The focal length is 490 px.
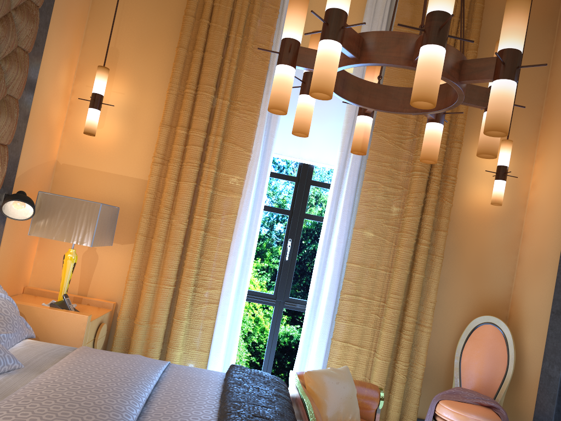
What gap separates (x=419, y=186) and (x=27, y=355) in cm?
295

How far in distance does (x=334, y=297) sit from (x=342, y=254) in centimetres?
35

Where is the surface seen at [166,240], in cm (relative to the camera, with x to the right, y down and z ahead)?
(-88, 15, 375)

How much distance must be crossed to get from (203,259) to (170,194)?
563 millimetres

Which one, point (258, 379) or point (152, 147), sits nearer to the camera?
point (258, 379)

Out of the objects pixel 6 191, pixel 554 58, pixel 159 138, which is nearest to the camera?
pixel 6 191

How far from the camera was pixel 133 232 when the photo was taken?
12.8ft

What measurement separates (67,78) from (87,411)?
2793 mm

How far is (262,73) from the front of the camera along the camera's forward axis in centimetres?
388

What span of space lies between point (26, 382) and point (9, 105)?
1.60m

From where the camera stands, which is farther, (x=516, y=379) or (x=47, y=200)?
(x=516, y=379)

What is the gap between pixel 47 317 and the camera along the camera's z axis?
316 centimetres

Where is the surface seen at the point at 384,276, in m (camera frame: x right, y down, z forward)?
(0.83, 0.45, 3.90)

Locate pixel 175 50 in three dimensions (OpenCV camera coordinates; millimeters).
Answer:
(-826, -1337, 3823)

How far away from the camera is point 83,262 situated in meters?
3.88

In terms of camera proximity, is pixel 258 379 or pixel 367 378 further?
pixel 367 378

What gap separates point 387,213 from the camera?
12.9ft

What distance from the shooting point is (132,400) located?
212cm

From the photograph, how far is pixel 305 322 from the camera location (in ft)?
12.8

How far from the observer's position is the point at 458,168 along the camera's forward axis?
13.5ft

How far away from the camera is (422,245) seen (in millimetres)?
3855

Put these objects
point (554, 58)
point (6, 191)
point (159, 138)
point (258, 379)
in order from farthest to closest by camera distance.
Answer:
point (554, 58), point (159, 138), point (6, 191), point (258, 379)

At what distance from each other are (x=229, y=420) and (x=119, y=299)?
6.92 ft
